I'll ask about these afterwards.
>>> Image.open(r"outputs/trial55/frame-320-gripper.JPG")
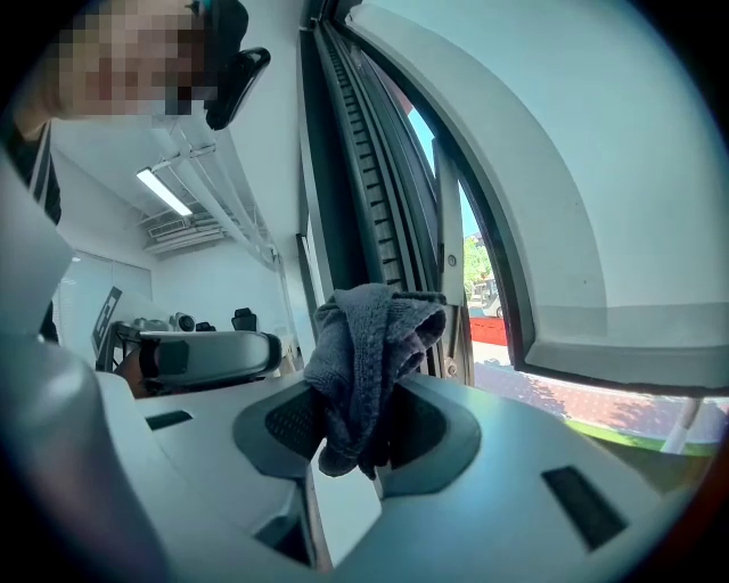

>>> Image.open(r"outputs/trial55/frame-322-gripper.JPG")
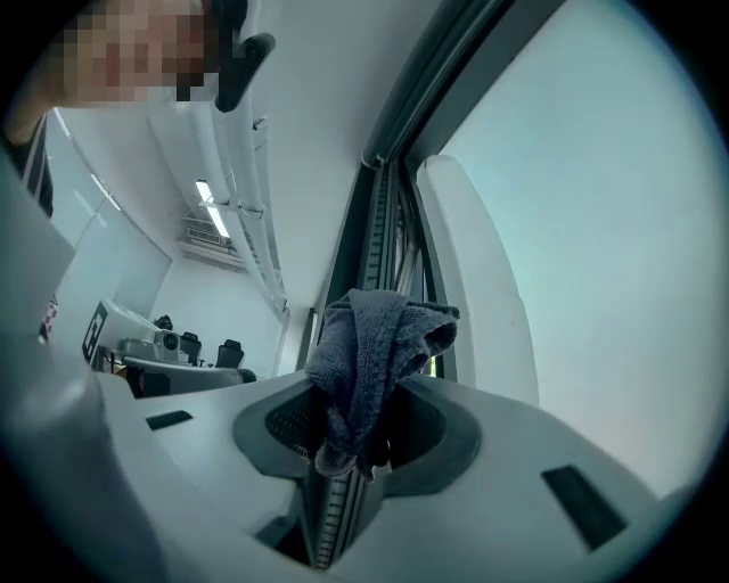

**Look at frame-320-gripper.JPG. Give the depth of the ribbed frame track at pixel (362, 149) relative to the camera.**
11.9 cm or so.

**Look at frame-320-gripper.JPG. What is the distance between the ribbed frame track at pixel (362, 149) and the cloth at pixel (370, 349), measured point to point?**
~14.8 cm

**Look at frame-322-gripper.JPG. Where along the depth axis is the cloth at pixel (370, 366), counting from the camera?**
It's 7.5 cm away.

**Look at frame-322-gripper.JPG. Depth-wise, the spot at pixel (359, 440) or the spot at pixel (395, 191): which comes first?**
The spot at pixel (359, 440) is closest.

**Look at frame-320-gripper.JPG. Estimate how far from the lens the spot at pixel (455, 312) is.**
14.4 cm, roughly.

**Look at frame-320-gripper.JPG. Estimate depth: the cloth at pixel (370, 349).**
Looks like 7.9 cm.

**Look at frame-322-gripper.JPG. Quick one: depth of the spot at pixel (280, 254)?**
It's about 87.1 cm away.

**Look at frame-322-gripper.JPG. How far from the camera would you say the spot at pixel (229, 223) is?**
That's 96.5 cm.

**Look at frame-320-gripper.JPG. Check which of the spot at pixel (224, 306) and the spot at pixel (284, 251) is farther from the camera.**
The spot at pixel (224, 306) is farther.

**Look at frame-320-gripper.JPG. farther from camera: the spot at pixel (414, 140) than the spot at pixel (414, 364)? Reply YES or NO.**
YES

